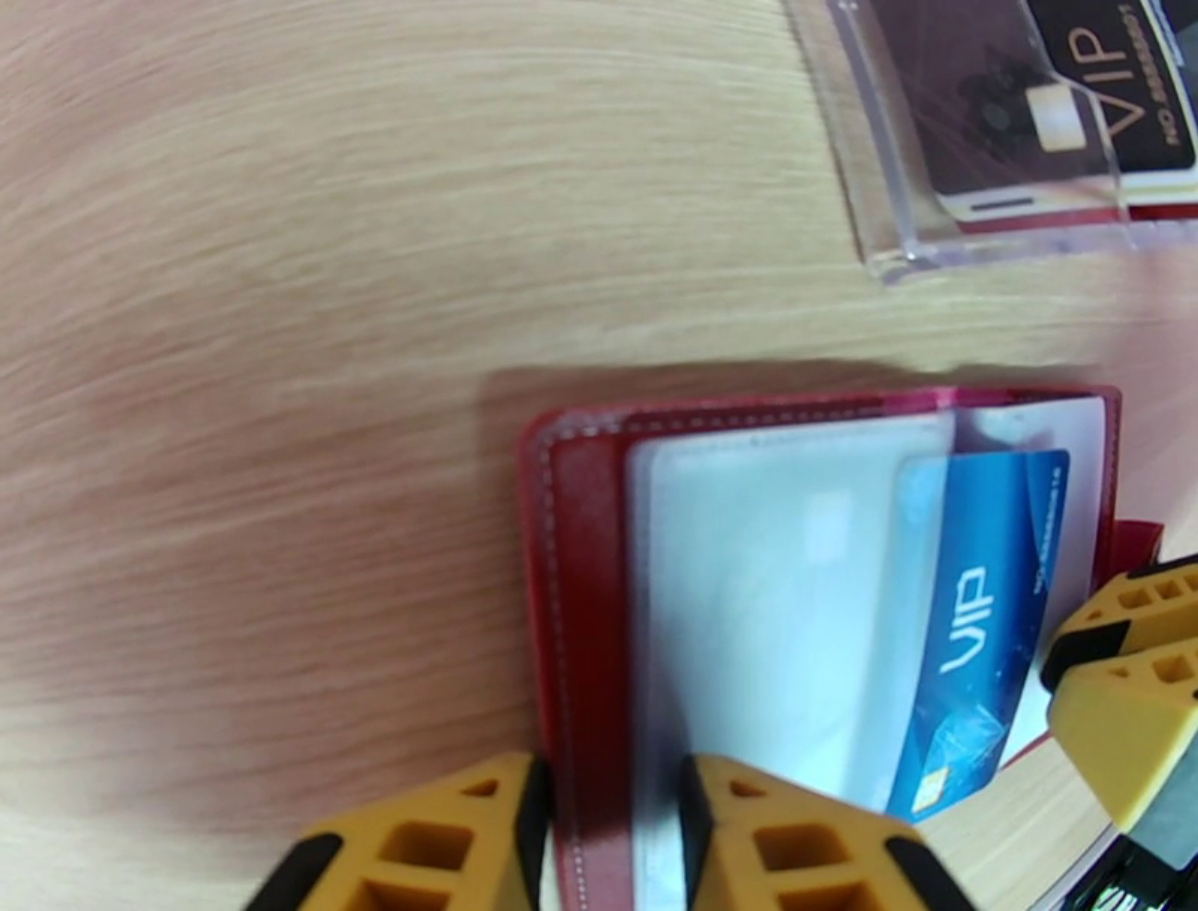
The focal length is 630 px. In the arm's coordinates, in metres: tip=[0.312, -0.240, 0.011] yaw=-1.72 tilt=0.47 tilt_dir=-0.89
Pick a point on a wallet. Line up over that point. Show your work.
Wallet: at (718, 538)
Spot straight below the gripper: (618, 775)
Offset right in the image ≈ 0.012 m
Offset up in the image ≈ 0.038 m
Image right, in the arm's axes = (cos(yaw), sin(yaw)) = (cos(-1.72), sin(-1.72)) = (-0.149, -0.989)
Image up, in the arm's axes = (-sin(yaw), cos(yaw)) = (0.989, -0.149)
Move = offset right × image right + offset up × image up = 0.012 × (-0.149, -0.989) + 0.038 × (0.989, -0.149) = (0.036, -0.018) m
New position = tip + move = (0.312, -0.240) + (0.036, -0.018) = (0.348, -0.258) m
Length of the move = √(0.036² + (-0.018)²) = 0.040 m
Lined up before the move (within 0.02 m)? 0.040 ≥ 0.02, so no
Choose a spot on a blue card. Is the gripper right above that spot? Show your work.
Blue card: at (1004, 498)
Spot straight below the gripper: (618, 775)
Offset right in the image ≈ 0.074 m
Offset up in the image ≈ 0.041 m
Image right, in the arm's axes = (cos(yaw), sin(yaw)) = (cos(-1.72), sin(-1.72)) = (-0.149, -0.989)
Image up, in the arm's axes = (-sin(yaw), cos(yaw)) = (0.989, -0.149)
Move = offset right × image right + offset up × image up = 0.074 × (-0.149, -0.989) + 0.041 × (0.989, -0.149) = (0.030, -0.079) m
New position = tip + move = (0.312, -0.240) + (0.030, -0.079) = (0.342, -0.319) m
Length of the move = √(0.030² + (-0.079)²) = 0.085 m
Lined up (within 0.02 m)? 0.085 ≥ 0.02, so no
